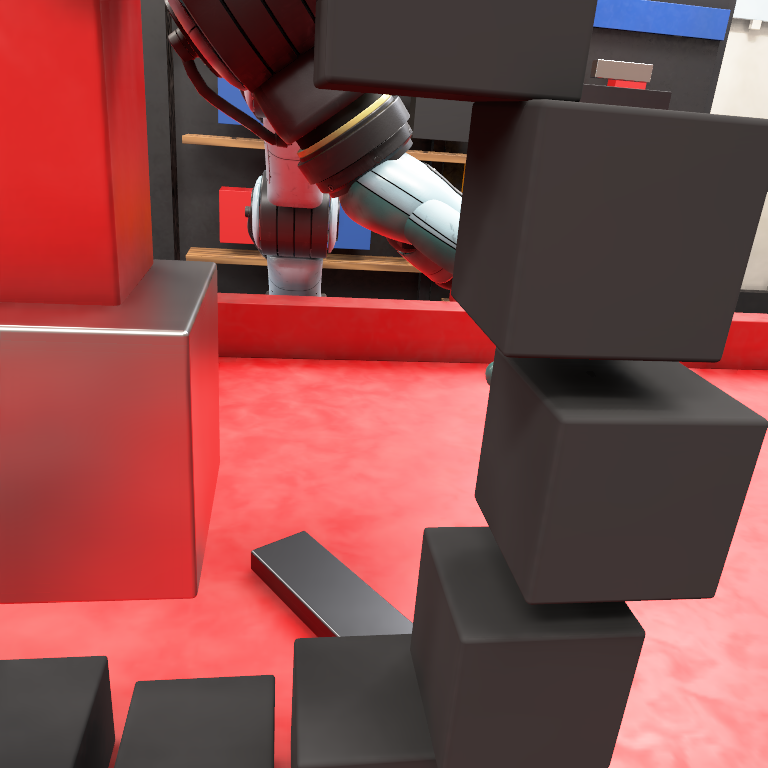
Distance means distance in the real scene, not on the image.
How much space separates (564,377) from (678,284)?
0.174ft

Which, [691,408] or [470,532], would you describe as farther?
[470,532]

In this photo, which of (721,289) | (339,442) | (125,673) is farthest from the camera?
(339,442)

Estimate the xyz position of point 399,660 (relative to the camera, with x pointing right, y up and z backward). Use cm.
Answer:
(0.7, -12.9, -31.9)

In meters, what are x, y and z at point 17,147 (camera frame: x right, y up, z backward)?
(-0.109, 0.070, -0.203)

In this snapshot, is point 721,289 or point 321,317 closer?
point 721,289

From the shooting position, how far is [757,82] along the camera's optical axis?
4483 mm

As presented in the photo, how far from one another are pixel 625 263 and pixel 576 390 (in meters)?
0.050

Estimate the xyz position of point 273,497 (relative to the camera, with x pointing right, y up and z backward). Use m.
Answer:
(-0.101, -0.104, -0.627)

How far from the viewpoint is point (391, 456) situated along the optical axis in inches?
28.30

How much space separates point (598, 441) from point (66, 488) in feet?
0.553

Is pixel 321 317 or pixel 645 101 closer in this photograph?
pixel 321 317

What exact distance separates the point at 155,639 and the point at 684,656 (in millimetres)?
362

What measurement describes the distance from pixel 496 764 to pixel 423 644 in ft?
0.176

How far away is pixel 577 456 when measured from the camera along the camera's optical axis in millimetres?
210

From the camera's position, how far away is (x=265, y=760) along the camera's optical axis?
1.013 feet

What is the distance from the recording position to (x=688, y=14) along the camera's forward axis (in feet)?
9.724

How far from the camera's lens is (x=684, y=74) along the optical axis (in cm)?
308.4

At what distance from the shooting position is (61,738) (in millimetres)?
311

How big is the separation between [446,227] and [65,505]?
0.225 meters

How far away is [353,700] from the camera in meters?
0.296

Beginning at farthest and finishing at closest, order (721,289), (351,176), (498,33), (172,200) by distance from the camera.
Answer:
1. (172,200)
2. (351,176)
3. (721,289)
4. (498,33)

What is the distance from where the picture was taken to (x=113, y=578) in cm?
23.4
